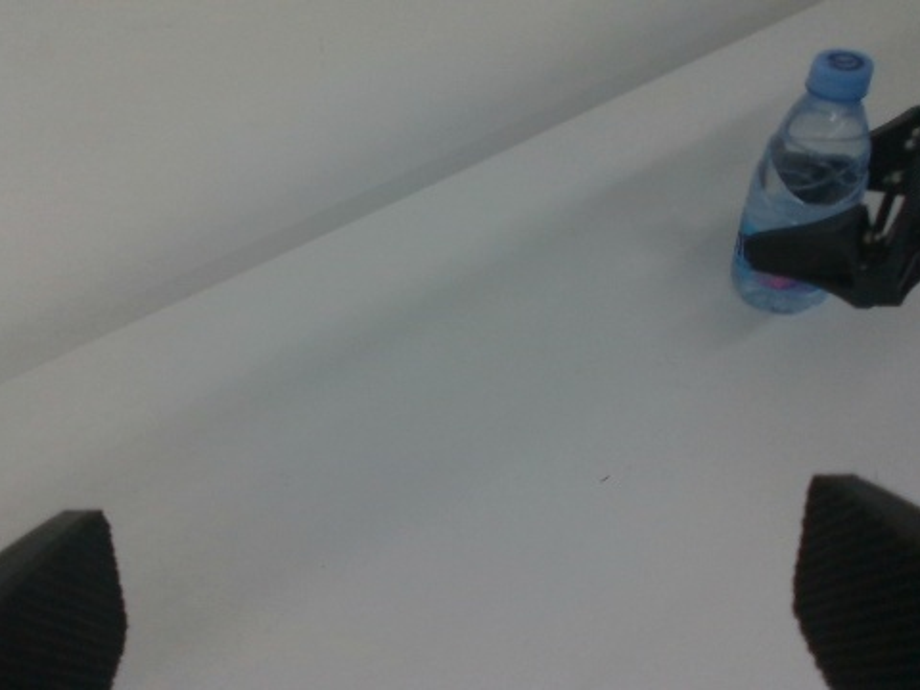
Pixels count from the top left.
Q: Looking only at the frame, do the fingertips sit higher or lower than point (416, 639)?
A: higher
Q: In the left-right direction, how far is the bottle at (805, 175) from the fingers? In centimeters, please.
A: 21 centimeters to the right
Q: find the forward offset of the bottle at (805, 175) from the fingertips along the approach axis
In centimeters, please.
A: about 39 centimeters
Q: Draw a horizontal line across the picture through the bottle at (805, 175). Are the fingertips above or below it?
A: below
